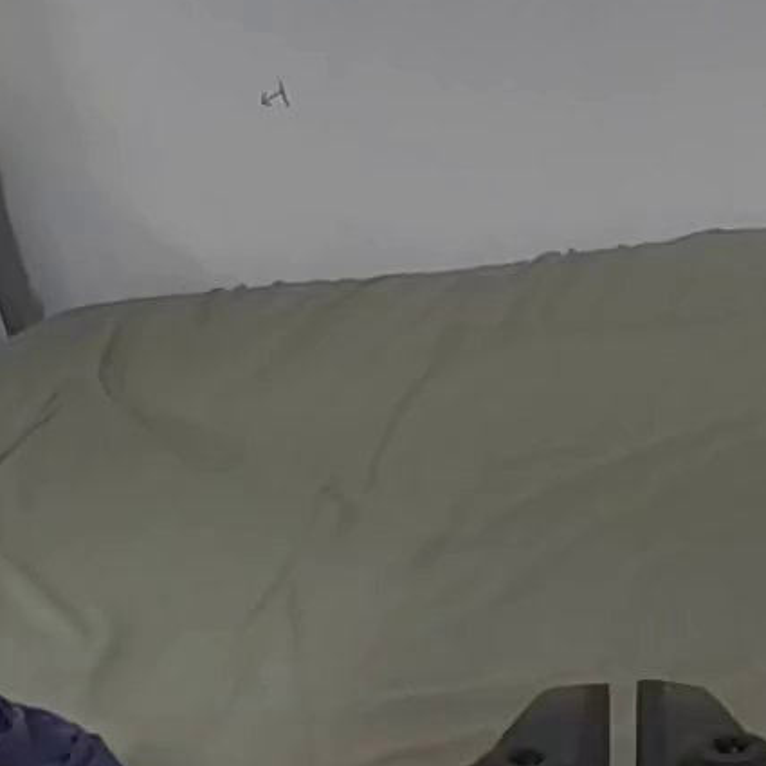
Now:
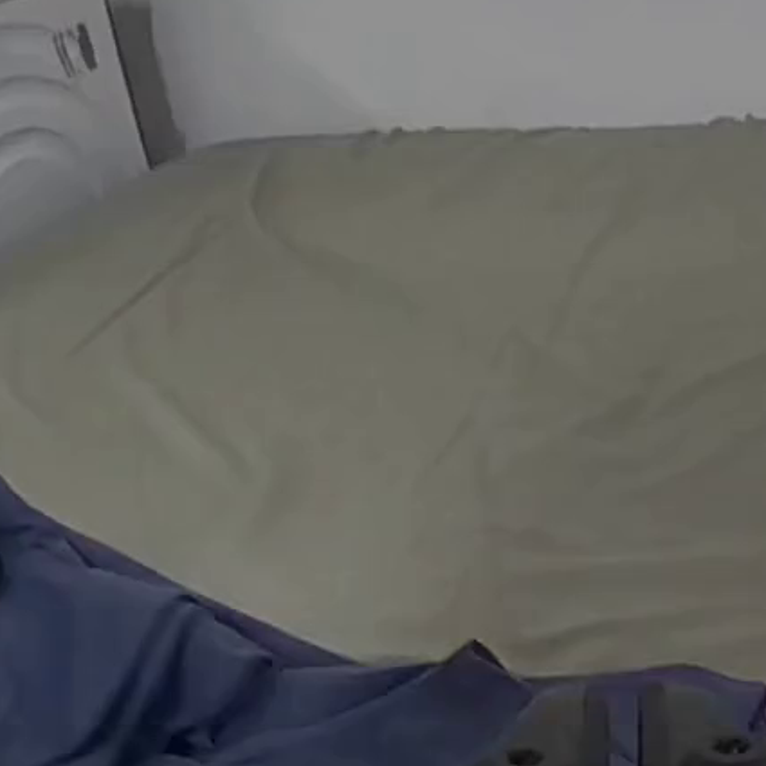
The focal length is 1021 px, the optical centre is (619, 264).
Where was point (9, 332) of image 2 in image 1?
out of view
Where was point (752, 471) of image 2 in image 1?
[542, 598]
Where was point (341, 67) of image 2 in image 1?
[185, 227]
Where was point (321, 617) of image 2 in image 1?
out of view
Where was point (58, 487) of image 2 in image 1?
out of view
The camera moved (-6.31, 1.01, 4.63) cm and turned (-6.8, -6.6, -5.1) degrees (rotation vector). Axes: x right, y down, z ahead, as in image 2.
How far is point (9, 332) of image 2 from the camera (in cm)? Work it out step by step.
Match in image 1: out of view, so can't triangulate
Estimated depth ≈ 89.8 cm
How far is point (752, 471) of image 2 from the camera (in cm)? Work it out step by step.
Match in image 1: (542, 598)
Lens distortion: too large to triangulate
Estimated depth ≈ 54.0 cm
